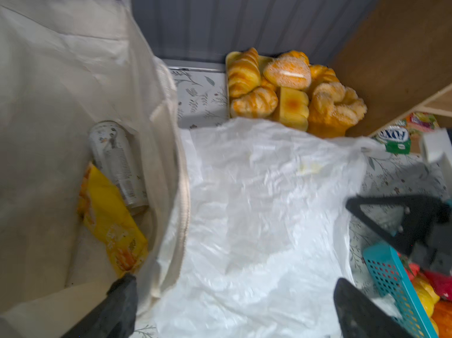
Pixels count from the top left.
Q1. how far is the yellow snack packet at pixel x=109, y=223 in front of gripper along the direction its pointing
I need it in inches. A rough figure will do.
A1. 6

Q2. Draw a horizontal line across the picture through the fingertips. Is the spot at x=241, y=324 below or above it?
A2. Below

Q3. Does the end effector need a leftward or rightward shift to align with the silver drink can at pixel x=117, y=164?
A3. left

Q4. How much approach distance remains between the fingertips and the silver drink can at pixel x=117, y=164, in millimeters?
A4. 233

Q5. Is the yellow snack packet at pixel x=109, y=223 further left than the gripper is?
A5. Yes

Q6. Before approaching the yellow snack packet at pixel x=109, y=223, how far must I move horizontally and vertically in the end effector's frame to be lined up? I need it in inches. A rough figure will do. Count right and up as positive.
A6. -6, -3

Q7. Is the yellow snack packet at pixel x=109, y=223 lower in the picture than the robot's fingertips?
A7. No

